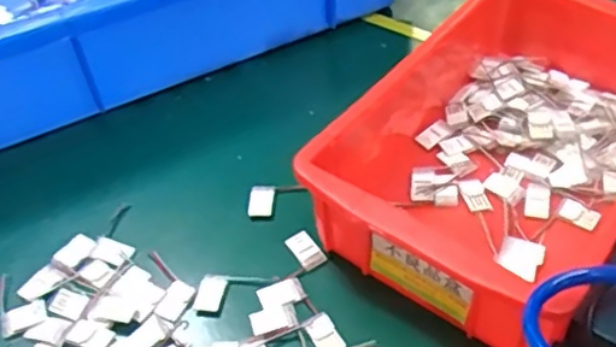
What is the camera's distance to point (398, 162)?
38.4 centimetres

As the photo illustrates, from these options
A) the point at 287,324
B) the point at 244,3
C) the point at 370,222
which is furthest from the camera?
the point at 244,3

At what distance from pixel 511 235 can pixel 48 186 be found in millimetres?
240

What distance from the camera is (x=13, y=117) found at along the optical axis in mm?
394

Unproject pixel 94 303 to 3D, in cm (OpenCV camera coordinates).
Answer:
(-9.6, 5.9, 33.4)

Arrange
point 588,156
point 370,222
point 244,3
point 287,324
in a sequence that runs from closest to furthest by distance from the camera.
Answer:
1. point 370,222
2. point 287,324
3. point 588,156
4. point 244,3

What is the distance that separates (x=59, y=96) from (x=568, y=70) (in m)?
0.29

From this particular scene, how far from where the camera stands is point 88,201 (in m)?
0.38

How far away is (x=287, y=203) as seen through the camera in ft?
1.22

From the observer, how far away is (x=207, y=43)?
0.42m

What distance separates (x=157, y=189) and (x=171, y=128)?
4.6 centimetres

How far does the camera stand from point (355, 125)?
328 mm

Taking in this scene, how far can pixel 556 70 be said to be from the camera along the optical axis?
16.16 inches

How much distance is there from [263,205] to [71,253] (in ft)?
0.31

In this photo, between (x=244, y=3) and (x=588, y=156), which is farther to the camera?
(x=244, y=3)

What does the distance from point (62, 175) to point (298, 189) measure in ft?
0.41

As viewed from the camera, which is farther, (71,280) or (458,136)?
(458,136)

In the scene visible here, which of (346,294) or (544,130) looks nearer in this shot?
(346,294)

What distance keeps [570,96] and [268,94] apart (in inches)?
7.02

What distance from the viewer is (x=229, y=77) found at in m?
0.45

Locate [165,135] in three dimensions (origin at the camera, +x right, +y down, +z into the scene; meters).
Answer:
(-0.080, -0.021, 0.414)

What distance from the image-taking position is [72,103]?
40.7cm

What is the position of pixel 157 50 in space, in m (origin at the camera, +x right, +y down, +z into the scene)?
(-0.082, -0.068, 0.404)
